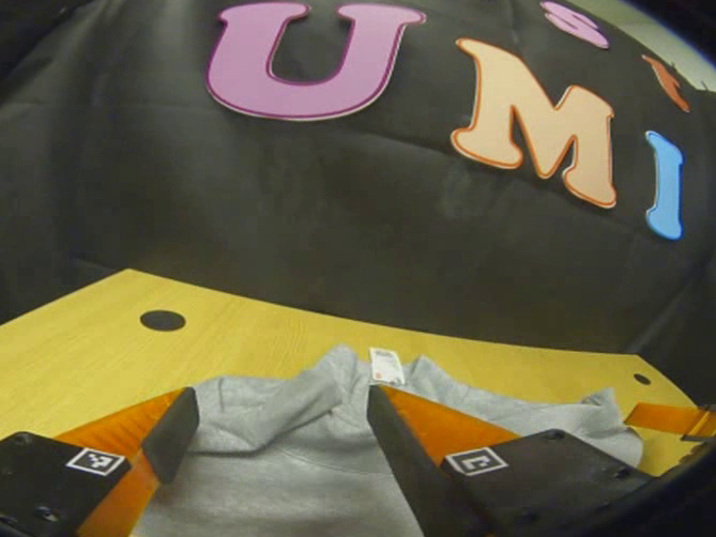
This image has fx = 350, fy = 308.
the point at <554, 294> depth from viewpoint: 0.546 m
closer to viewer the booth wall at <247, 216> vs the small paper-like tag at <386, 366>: The small paper-like tag
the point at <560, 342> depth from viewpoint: 0.573 m
